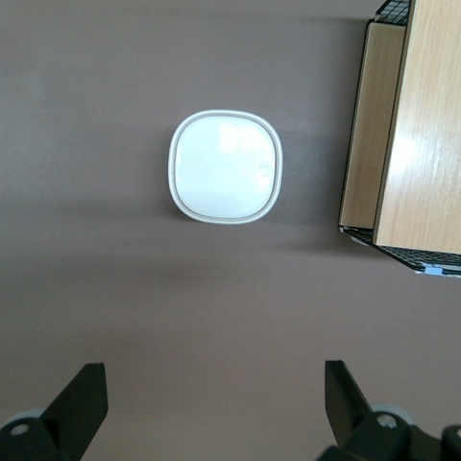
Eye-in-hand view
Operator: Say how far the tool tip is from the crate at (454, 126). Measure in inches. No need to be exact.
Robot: 15 inches away.
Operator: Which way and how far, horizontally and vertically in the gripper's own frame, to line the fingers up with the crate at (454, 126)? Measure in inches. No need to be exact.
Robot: You'd move 9 inches to the right and 5 inches up.
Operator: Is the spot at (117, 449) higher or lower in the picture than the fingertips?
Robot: The spot at (117, 449) is lower in the picture.
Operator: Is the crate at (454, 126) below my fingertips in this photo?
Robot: No.
